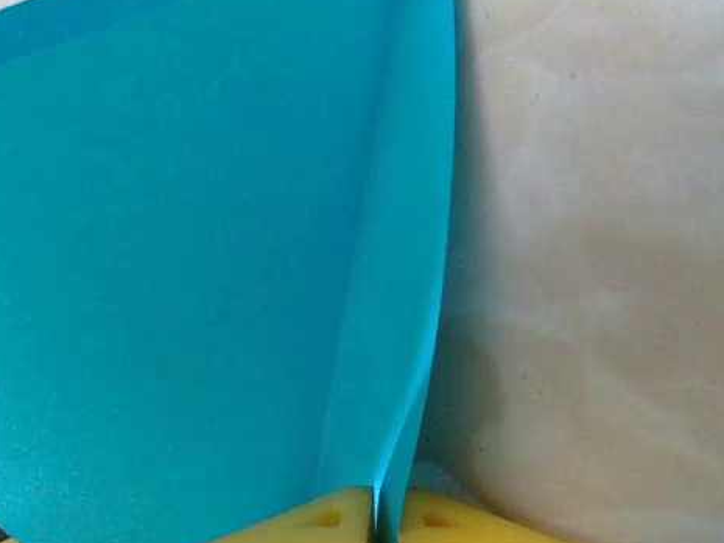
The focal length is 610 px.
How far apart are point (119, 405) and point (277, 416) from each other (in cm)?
2.8

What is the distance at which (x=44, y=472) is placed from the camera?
11.0 cm

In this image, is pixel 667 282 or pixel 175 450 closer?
pixel 667 282

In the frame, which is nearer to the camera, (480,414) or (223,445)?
(480,414)

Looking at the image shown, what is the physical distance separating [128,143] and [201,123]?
0.040 ft

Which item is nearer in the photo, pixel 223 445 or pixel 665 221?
pixel 665 221

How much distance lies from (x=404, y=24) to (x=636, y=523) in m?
0.07

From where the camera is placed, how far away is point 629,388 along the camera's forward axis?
6.5 cm

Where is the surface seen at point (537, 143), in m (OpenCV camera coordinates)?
(0.020, -0.015, 0.070)

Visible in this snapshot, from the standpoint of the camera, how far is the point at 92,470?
0.363 ft

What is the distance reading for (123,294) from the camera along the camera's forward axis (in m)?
0.10

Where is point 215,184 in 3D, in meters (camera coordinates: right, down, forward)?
(-0.022, -0.013, 0.095)

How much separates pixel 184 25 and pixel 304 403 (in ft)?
0.20

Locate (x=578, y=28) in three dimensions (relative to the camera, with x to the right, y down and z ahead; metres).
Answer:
(0.023, -0.026, 0.064)

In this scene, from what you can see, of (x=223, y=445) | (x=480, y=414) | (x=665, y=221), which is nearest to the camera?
(x=665, y=221)

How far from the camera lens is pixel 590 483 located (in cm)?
7.1

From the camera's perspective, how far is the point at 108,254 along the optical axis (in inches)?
3.92

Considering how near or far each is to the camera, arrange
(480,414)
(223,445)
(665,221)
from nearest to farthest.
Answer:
(665,221) → (480,414) → (223,445)

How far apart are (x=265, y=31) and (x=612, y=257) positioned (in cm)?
5.7

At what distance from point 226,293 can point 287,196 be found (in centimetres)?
1.9

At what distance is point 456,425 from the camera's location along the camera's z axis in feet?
0.29

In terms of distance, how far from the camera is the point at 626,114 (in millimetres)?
61

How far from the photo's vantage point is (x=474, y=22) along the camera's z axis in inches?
2.96
